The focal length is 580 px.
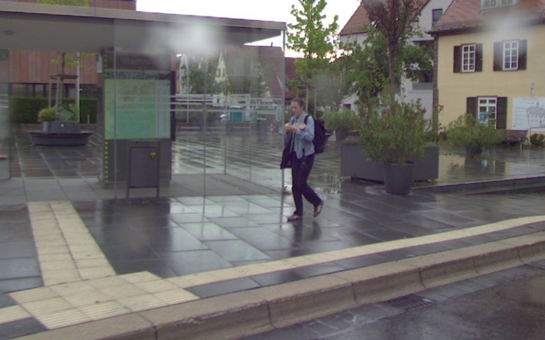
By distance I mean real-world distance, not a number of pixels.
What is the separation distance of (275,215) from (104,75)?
162 inches

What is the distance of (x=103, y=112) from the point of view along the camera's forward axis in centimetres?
1013

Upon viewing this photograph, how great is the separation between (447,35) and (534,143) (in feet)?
28.7

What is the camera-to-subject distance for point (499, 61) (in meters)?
32.3

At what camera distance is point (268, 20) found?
10060mm

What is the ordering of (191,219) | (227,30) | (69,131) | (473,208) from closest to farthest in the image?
1. (191,219)
2. (473,208)
3. (227,30)
4. (69,131)

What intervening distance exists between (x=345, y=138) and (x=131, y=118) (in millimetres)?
4794

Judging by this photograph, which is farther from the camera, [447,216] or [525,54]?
[525,54]

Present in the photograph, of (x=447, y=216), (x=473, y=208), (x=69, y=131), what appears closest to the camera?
(x=447, y=216)

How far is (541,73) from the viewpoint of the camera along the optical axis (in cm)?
3045

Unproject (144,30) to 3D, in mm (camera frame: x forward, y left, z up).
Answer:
(9489, 2122, 2239)

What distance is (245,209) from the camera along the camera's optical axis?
861cm

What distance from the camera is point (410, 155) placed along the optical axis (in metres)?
12.0

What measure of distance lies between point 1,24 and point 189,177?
4684 mm

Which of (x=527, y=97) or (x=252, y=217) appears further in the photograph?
(x=527, y=97)

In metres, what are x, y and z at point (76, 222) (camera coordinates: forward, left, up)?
(7.15, 2.40, -0.61)

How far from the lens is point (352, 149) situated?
12.6 metres

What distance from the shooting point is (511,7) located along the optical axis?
32340mm

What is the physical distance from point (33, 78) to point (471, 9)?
31.6m

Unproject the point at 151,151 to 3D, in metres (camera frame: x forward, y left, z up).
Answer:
(8.91, 1.86, 0.28)

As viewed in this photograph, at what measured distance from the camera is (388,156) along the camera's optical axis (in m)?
11.0

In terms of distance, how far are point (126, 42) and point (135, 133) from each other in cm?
157
